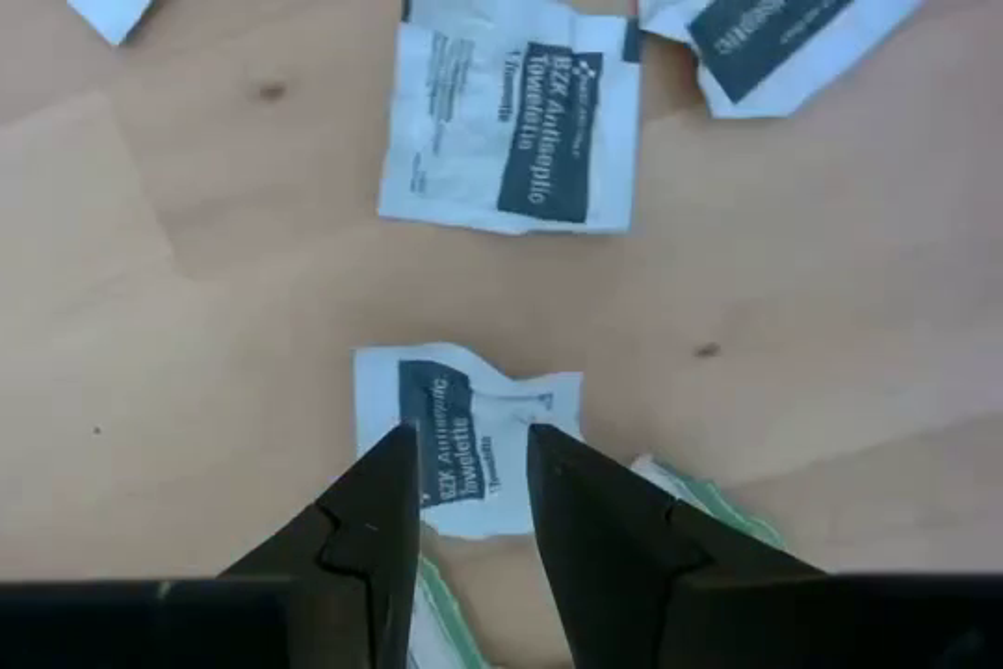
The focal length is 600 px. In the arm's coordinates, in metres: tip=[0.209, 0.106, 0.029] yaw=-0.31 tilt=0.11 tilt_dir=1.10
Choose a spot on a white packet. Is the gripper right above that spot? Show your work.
White packet: at (428, 387)
Going straight down, the gripper lands at: (454, 385)
Gap right in the image ≈ -0.006 m
Gap up in the image ≈ -0.001 m
Image right, in the arm's axes = (cos(yaw), sin(yaw)) = (cos(-0.31), sin(-0.31)) = (0.952, -0.305)
Image up, in the arm's axes = (-sin(yaw), cos(yaw)) = (0.305, 0.952)
Move = gap right × image right + gap up × image up = -0.006 × (0.952, -0.305) + (-0.001) × (0.305, 0.952) = (-0.006, 0.001) m
Target = tip + move = (0.209, 0.106) + (-0.006, 0.001) = (0.203, 0.107) m
Distance to move = √((-0.006)² + 0.001²) = 0.006 m
Lined up (within 0.02 m)? 0.006 < 0.02, so yes
